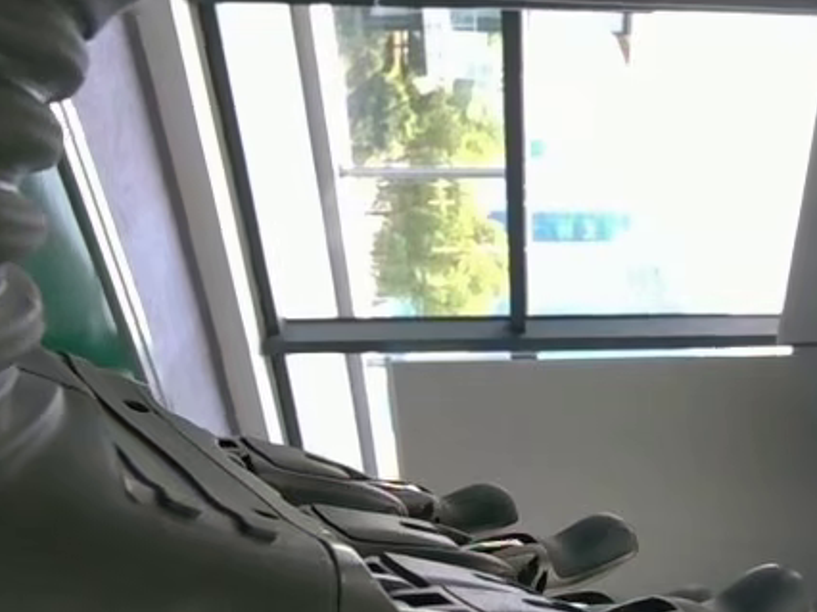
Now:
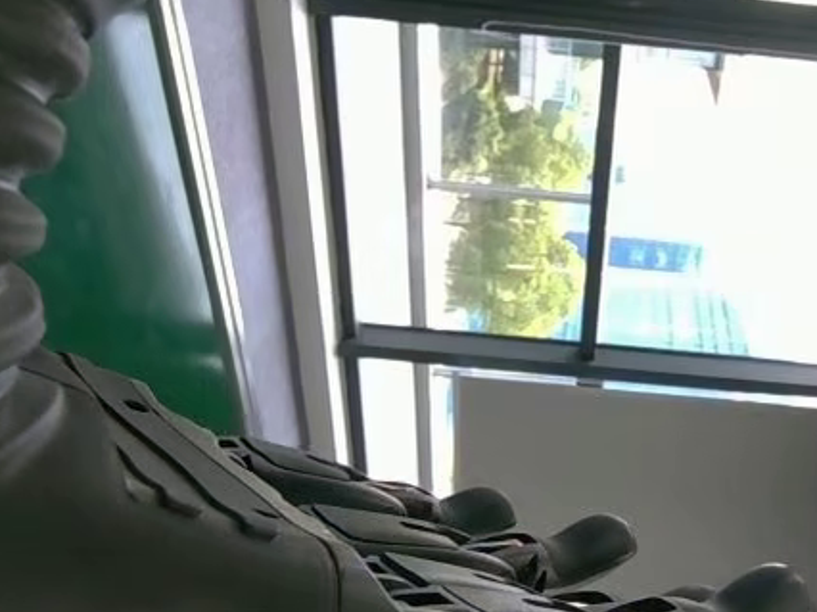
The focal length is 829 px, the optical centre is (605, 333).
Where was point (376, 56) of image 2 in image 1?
[270, 43]
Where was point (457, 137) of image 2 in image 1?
[368, 123]
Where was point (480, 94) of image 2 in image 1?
[387, 78]
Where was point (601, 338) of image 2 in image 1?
[531, 310]
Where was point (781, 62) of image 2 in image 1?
[682, 18]
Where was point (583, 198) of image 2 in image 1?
[498, 172]
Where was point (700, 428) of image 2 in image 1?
[639, 390]
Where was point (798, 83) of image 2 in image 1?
[701, 38]
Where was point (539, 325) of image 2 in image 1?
[473, 307]
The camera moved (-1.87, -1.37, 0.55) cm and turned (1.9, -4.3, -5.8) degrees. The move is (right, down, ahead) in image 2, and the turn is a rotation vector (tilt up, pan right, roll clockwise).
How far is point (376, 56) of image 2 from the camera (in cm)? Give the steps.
Match in image 1: (270, 43)
Lens distortion: small
Corrected for the turn = (270, 43) rotated by (-1.9, 4.3, 5.8) degrees = (372, 52)
Disparity in x = 372 - 376 = -4 px, too small to triangulate
Estimated depth ~ 204.6 cm
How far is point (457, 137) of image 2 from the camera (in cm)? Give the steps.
Match in image 1: (368, 123)
Lens distortion: small
Corrected for the turn = (368, 123) rotated by (-1.9, 4.3, 5.8) degrees = (456, 136)
Disparity in x = 456 - 457 = -1 px, too small to triangulate
Estimated depth ~ 216.5 cm
